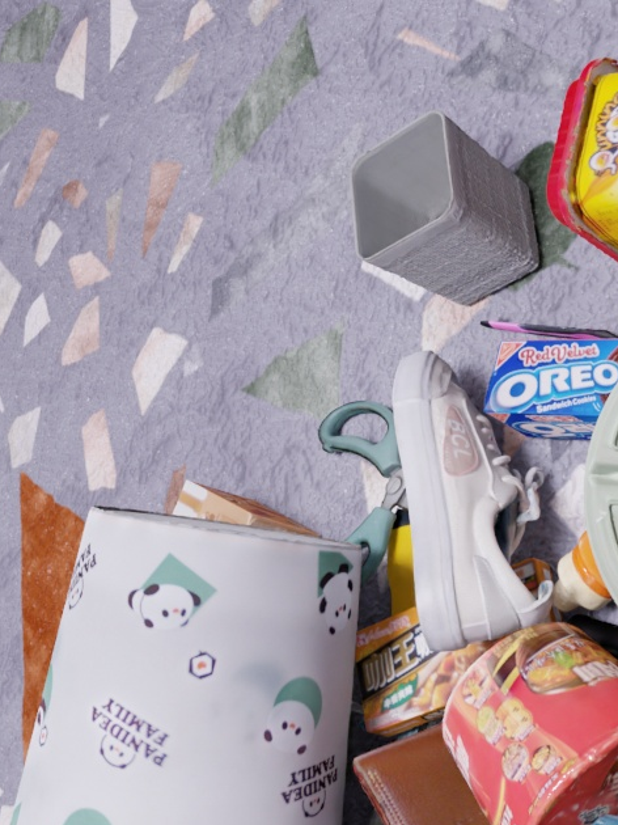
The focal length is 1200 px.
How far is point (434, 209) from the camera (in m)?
0.83
